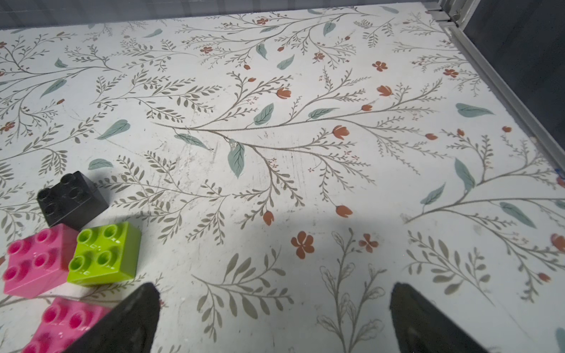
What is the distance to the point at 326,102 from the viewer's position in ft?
0.800

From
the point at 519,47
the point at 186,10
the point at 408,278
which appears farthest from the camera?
the point at 186,10

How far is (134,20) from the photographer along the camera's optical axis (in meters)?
0.353

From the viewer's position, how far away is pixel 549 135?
0.759 feet

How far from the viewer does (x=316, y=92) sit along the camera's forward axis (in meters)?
0.251

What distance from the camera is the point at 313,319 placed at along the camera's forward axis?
0.152 m

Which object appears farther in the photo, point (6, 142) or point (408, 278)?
point (6, 142)

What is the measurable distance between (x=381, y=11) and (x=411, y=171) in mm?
262

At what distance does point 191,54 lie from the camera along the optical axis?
0.290 m

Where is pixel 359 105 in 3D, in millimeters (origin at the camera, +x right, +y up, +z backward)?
(77, 68, -241)

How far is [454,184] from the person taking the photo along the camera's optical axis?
196 millimetres

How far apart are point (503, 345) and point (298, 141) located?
0.179m

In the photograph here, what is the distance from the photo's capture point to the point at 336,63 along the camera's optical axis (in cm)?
27.5

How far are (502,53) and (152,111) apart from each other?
405 millimetres

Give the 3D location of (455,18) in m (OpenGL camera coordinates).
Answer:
(0.250, 0.214, -0.339)

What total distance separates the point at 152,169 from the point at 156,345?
0.400 feet

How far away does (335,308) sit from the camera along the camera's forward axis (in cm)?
15.4

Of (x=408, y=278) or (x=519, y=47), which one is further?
(x=519, y=47)

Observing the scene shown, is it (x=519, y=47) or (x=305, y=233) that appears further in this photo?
(x=519, y=47)

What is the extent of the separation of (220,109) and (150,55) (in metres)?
0.139

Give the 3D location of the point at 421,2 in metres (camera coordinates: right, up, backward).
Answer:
(0.211, 0.247, -0.353)

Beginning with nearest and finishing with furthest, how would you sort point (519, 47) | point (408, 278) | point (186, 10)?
point (408, 278) → point (519, 47) → point (186, 10)

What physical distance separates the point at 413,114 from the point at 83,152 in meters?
0.316
